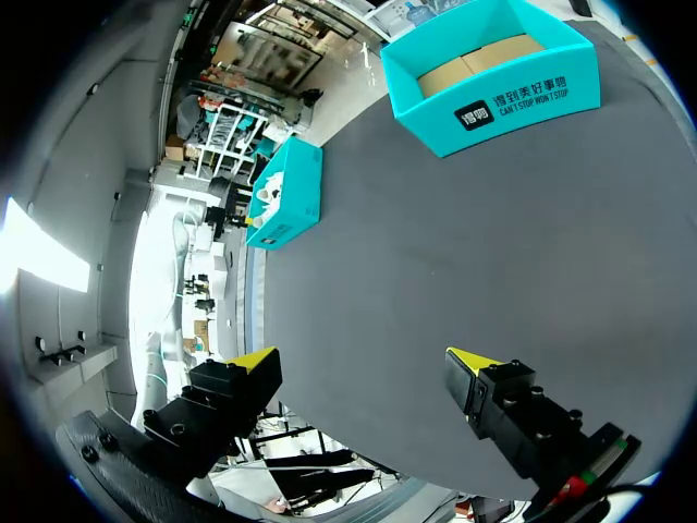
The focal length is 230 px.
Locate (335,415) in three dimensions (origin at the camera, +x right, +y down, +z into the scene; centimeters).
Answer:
(-7.5, 40.3, 53.0)

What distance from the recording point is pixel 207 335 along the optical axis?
3.609 m

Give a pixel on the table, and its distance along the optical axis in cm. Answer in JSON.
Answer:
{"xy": [436, 240], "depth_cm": 38.9}

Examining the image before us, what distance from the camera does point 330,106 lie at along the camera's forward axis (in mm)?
2543

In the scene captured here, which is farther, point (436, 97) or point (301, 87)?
point (301, 87)

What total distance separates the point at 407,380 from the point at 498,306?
0.218 m

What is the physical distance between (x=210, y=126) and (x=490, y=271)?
4.154 m

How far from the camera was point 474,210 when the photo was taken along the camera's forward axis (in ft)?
1.112

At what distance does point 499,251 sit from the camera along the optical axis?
0.303 metres

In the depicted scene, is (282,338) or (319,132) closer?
(282,338)

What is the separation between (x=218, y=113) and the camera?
2.281 meters

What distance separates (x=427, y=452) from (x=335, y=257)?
51.5cm

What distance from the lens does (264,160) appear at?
5.289ft

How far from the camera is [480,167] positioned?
331 millimetres

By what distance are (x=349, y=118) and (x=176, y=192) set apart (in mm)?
3967

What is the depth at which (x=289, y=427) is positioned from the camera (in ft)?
5.564

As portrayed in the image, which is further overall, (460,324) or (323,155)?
(323,155)

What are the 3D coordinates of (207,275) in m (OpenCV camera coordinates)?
(-2.852, 0.124, 3.493)
